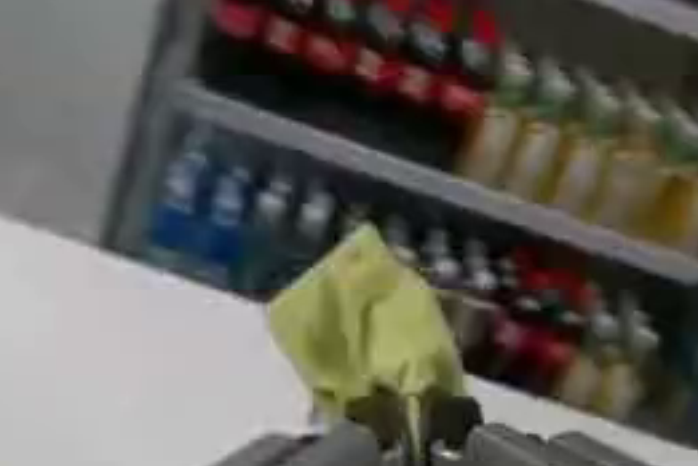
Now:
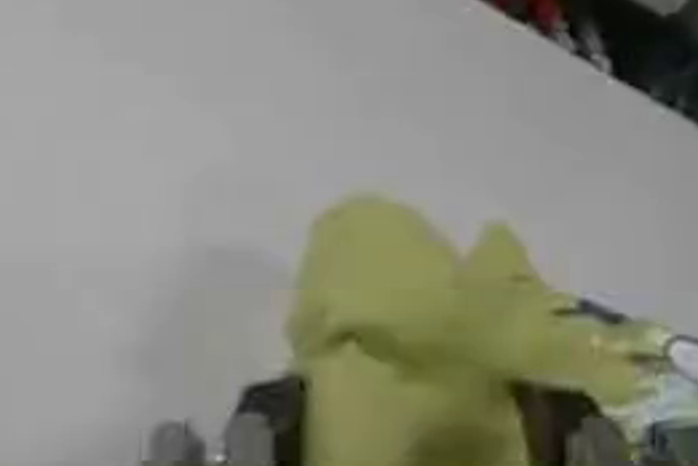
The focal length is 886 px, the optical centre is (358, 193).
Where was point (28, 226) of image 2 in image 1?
out of view
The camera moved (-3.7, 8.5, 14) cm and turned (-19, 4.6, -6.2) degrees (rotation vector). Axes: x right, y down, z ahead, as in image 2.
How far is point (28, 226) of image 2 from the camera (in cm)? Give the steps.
Match in image 1: out of view, so can't triangulate
Estimated depth ≈ 23.4 cm
